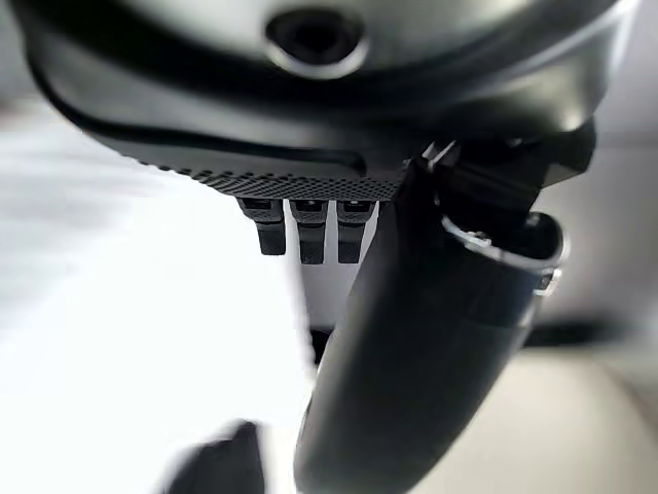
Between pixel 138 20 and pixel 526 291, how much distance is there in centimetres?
7.7

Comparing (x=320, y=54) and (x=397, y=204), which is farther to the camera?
(x=397, y=204)

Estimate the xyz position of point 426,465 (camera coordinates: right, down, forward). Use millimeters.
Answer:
(24, 59, 90)

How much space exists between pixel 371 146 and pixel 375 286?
3.2 cm

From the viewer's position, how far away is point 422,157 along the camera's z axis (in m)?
0.06

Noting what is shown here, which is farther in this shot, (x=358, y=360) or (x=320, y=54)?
(x=358, y=360)

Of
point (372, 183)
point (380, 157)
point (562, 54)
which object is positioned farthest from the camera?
point (372, 183)

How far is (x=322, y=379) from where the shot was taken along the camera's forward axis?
95 mm

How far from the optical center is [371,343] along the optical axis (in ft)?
0.24

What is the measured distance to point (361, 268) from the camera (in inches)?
3.22

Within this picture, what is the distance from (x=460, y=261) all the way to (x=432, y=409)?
0.04 m

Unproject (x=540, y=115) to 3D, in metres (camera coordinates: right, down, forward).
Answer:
(0.031, -0.023, 0.050)

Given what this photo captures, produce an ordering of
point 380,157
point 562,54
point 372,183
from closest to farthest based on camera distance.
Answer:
point 562,54 < point 380,157 < point 372,183

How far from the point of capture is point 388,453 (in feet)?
0.29

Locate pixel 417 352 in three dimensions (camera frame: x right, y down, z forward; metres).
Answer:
(0.017, 0.021, 0.069)

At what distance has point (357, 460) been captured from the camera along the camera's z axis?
90 mm

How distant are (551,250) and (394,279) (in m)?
0.03

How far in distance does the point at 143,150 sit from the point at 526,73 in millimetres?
66

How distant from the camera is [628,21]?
0.04m

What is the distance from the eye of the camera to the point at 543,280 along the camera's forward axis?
0.202 ft

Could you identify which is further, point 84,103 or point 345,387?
point 345,387

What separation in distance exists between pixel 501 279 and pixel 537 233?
12 mm

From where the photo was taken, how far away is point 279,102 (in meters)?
0.05
